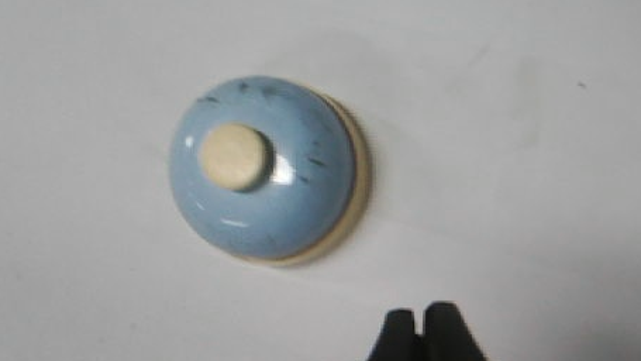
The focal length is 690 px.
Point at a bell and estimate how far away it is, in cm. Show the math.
Position in the image: (264, 171)
Edges: (175, 134), (362, 207)
Apparent span = sqrt((362 - 175)**2 + (207 - 134)**2) = 201 px
Actual span ~ 6.5 cm
Depth = focal length * actual span / apparent span = 690 * 6.5 / 201 = 22.3 cm
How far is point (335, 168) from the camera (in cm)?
22.1
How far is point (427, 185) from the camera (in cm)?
24.4
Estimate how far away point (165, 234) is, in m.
0.253
